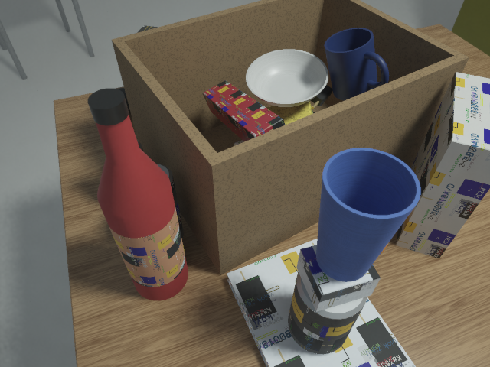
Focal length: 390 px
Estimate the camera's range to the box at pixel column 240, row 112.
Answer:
Depth: 21.3 in.
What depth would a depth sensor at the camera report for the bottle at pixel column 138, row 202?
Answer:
15.0 in from the camera.
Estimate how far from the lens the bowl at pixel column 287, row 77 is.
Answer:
I'd say 24.6 in.
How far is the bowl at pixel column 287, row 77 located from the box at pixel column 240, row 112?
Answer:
roughly 5.2 in
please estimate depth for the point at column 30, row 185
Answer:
It's about 61.7 in away.
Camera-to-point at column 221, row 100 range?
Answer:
23.1 in, roughly.
